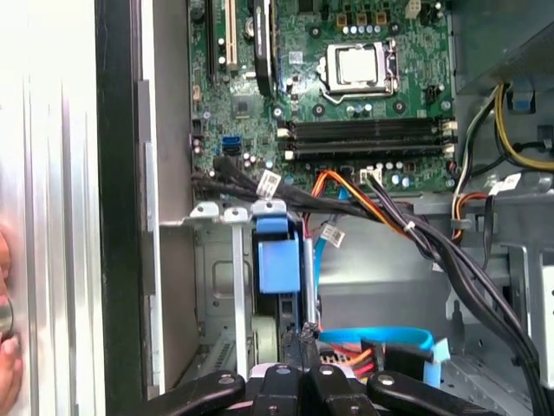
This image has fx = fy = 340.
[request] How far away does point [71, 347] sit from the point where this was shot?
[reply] It's 342 mm away.
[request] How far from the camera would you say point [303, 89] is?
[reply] Approximately 324 mm.
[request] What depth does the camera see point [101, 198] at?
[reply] That's 164 mm.
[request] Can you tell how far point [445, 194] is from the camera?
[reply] 325 mm, roughly.
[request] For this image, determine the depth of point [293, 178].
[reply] About 318 mm.
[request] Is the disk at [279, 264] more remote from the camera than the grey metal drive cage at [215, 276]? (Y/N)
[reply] N
